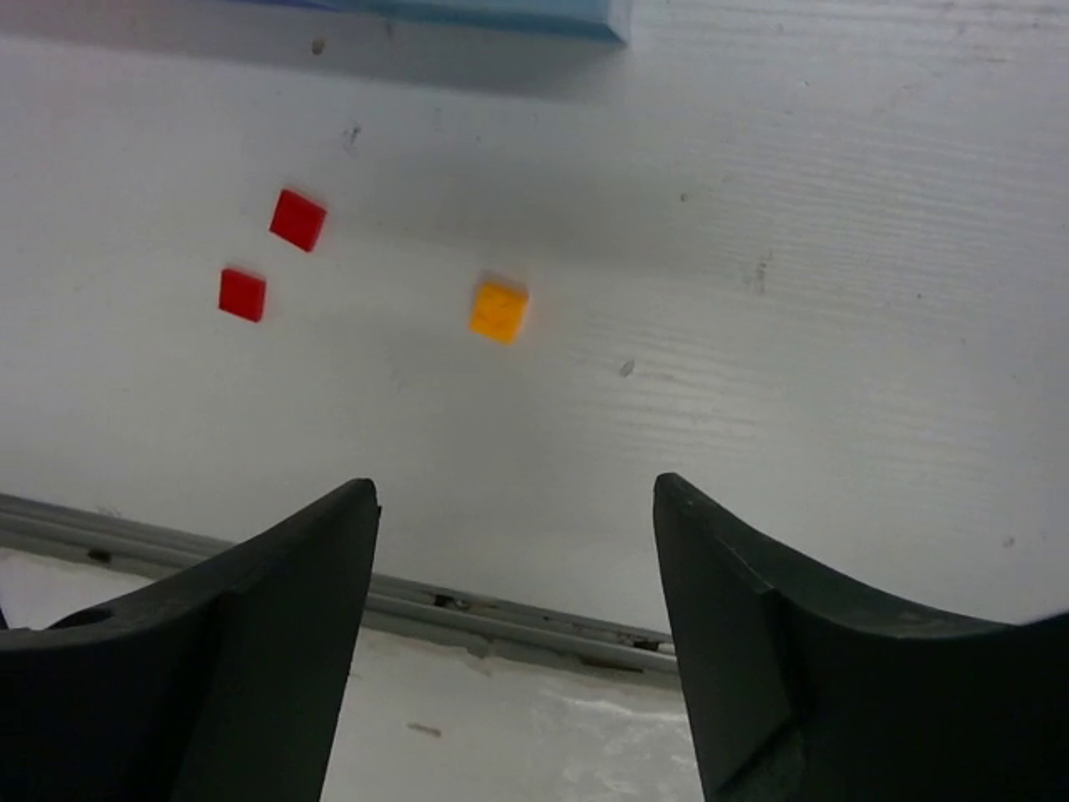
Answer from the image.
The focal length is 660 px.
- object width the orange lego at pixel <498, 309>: 19 mm
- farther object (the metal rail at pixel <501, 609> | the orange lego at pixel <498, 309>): the metal rail
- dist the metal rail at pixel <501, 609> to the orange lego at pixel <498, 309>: 137 mm
